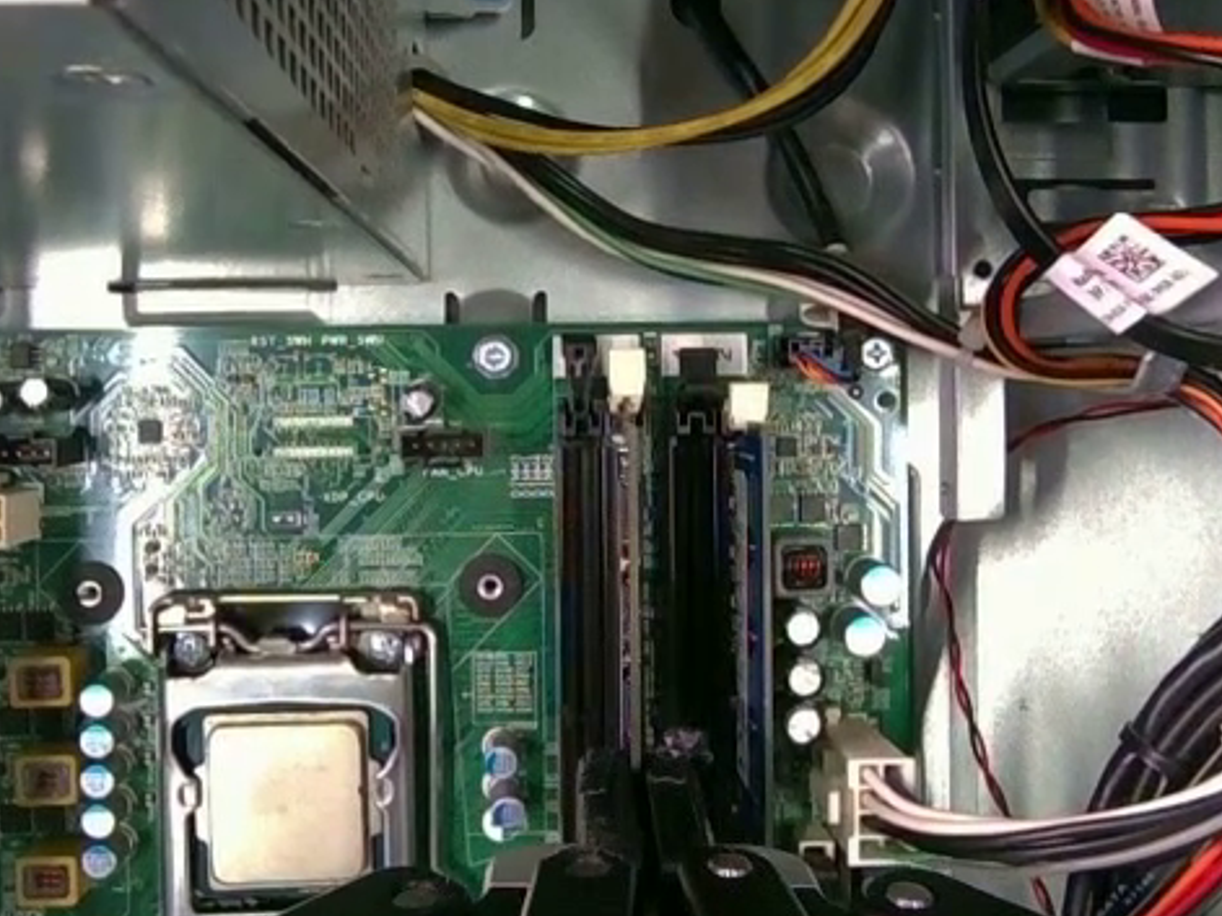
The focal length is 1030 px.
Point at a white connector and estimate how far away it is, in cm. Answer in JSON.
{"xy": [857, 753], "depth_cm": 17.6}
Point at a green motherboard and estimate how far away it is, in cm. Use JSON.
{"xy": [159, 631], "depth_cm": 19.0}
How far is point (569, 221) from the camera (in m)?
0.188
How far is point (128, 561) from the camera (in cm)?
19.2
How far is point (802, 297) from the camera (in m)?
0.193
